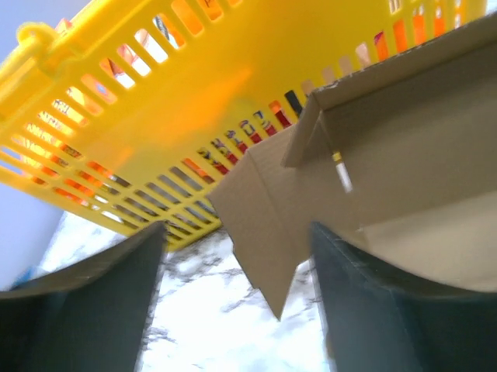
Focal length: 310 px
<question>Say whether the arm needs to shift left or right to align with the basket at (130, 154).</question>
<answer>left</answer>
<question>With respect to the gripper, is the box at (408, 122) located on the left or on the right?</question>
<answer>right</answer>
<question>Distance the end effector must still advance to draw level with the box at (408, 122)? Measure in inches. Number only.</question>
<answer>2.8</answer>
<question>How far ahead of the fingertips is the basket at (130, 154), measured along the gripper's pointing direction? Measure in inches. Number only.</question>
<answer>4.2</answer>
